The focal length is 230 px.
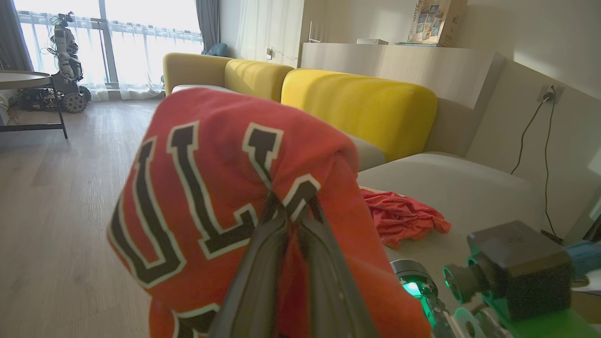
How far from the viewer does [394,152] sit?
119.5cm

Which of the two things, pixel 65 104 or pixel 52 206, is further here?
pixel 65 104

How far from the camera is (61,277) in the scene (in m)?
0.694

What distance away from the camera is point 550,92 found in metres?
1.079

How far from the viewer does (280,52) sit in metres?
2.375

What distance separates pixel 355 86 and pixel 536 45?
3.052 ft

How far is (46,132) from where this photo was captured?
69.49 inches

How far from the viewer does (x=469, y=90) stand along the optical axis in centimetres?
115.8

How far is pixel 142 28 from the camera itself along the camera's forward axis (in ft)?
9.808

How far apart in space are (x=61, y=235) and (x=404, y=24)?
7.329 ft

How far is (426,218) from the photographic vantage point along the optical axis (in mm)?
491

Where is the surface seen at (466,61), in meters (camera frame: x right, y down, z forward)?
(0.856, -0.514, 1.146)

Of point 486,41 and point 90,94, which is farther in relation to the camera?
point 90,94

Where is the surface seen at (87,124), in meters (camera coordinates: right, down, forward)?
(-1.906, -0.341, 2.016)

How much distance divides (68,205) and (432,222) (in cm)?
143.8

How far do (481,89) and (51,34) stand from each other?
358.8 centimetres

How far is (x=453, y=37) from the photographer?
1.352 m

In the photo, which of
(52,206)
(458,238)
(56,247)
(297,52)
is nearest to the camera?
(458,238)

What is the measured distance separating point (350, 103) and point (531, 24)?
0.995 metres

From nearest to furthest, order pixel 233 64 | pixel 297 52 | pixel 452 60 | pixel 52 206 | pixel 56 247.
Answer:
pixel 56 247 < pixel 52 206 < pixel 452 60 < pixel 297 52 < pixel 233 64

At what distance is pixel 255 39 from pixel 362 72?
5.492 ft

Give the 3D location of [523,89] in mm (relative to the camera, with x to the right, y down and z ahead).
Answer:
(1183, -385, 1160)

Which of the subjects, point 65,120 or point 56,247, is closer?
point 56,247
